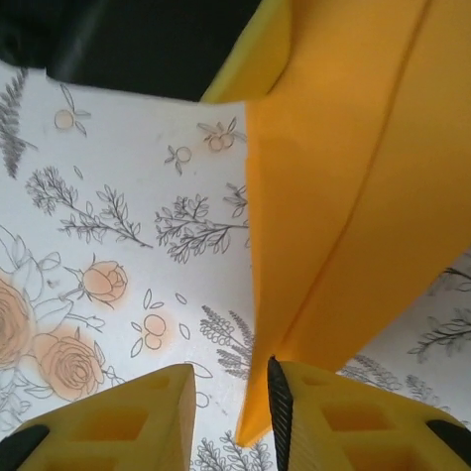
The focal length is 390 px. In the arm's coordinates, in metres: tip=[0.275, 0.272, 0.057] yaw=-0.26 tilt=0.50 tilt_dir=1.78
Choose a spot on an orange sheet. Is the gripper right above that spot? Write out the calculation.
Orange sheet: pixel (397, 134)
Going straight down, the gripper lands at: (263, 336)
Gap right in the picture ≈ 0.044 m
Gap up in the picture ≈ 0.067 m
Picture right, in the arm's axes = (cos(yaw), sin(yaw)) = (cos(-0.26), sin(-0.26)) = (0.966, -0.257)
Picture up, in the arm's axes = (-sin(yaw), cos(yaw)) = (0.257, 0.966)
Move = gap right · picture right + gap up · picture up = 0.044 · (0.966, -0.257) + 0.067 · (0.257, 0.966) = (0.060, 0.053) m
Target = tip + move = (0.275, 0.272) + (0.060, 0.053) = (0.335, 0.325) m
Length of the move = √(0.060² + 0.053²) = 0.080 m
Lined up (within 0.02 m)? 0.080 ≥ 0.02, so no
